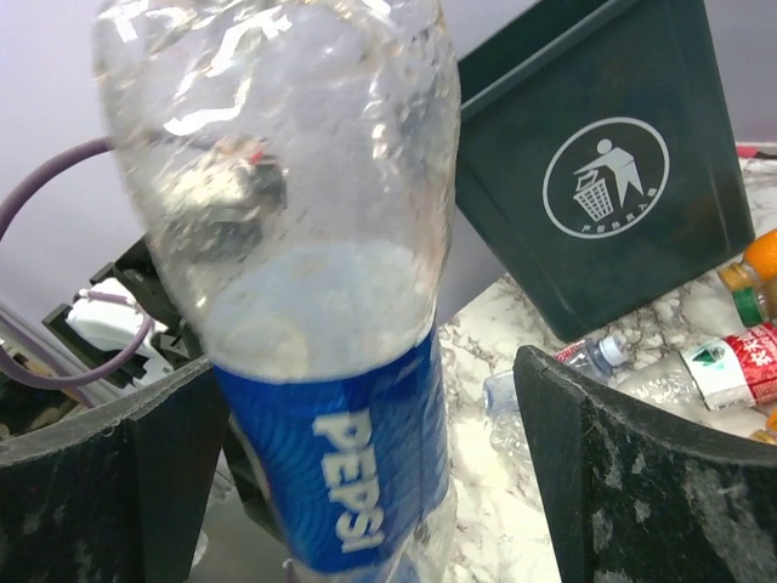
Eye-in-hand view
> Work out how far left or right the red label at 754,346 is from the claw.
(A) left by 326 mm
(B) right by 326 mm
(B) right by 326 mm
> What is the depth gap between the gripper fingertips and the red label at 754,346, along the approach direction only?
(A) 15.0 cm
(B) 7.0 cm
(A) 15.0 cm
